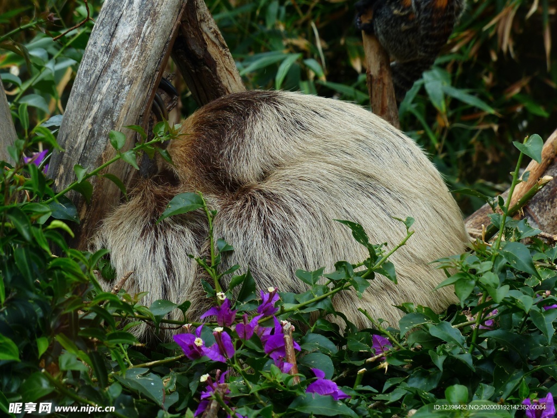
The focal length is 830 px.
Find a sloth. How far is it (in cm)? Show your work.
Position in the image: (289, 204)
Edge pixels: (105, 218), (456, 204)
Size in the image = √((456 − 105)² + (218 − 204)²) = 351 px
True size ≈ 42.2 cm
Depth = focal length × true size ÷ size in the image = 830 × 42.2 ÷ 351 = 99.8 cm
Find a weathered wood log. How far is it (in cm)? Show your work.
Position in the image: (379, 78)
Edge pixels: (365, 14), (395, 127)
Size in the image = √((395 − 365)² + (127 − 14)²) = 117 px
True size ≈ 18.3 cm
Depth = focal length × true size ÷ size in the image = 830 × 18.3 ÷ 117 = 129.8 cm
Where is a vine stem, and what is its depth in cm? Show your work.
Position in the image: (99, 170)
Edge pixels: (43, 202), (158, 137)
Size in the image = √((158 − 43)² + (202 − 137)²) = 132 px
True size ≈ 13.6 cm
Depth = focal length × true size ÷ size in the image = 830 × 13.6 ÷ 132 = 85.5 cm
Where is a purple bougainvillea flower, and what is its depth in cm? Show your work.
Position in the image: (325, 387)
Edge pixels: (311, 370), (348, 397)
Size in the image = √((348 − 311)² + (397 − 370)²) = 46 px
True size ≈ 4.5 cm
Depth = focal length × true size ÷ size in the image = 830 × 4.5 ÷ 46 = 81.2 cm
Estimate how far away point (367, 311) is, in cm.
93.6
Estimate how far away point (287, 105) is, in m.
1.077
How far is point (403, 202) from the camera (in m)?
0.986
